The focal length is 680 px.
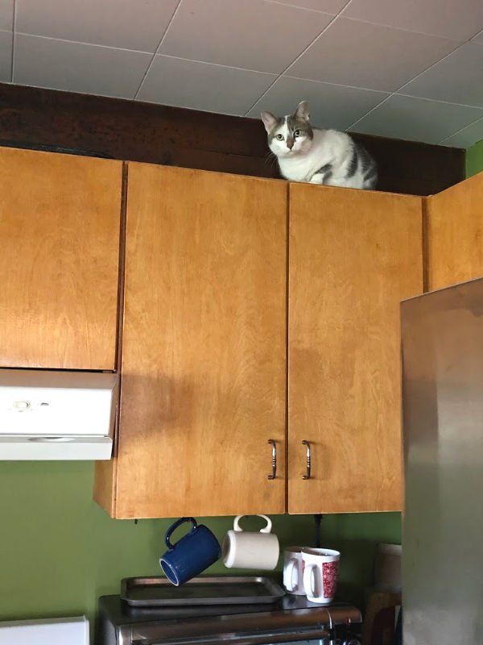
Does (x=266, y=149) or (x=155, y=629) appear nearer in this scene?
(x=155, y=629)

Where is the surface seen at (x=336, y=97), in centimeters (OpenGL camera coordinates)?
(27, 64, -195)

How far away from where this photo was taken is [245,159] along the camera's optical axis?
80.4 inches

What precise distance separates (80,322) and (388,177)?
45.6 inches

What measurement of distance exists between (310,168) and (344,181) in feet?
0.32

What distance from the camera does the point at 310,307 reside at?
169 centimetres

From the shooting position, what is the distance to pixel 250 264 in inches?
65.2

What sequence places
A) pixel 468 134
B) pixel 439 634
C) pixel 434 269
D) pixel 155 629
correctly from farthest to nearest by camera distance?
pixel 468 134 > pixel 434 269 > pixel 155 629 > pixel 439 634

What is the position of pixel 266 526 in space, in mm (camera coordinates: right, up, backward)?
(68, -568, -1900)

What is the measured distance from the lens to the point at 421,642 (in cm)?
95

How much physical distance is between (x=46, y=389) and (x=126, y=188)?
53 cm

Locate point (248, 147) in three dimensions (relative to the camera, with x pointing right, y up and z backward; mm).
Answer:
(21, 524, -2051)

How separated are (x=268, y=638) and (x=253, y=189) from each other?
105cm

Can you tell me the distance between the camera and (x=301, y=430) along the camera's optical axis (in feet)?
5.39

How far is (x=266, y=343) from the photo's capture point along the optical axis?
1643 millimetres

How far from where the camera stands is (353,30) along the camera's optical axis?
1607 mm

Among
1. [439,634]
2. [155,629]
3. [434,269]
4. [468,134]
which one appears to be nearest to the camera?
[439,634]

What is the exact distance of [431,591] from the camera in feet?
3.06

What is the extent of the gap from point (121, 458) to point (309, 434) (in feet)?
1.48

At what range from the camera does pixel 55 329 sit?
150 cm

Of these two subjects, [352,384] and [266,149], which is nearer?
[352,384]

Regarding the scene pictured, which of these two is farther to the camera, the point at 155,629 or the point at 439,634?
the point at 155,629

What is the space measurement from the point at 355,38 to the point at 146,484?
3.80 ft
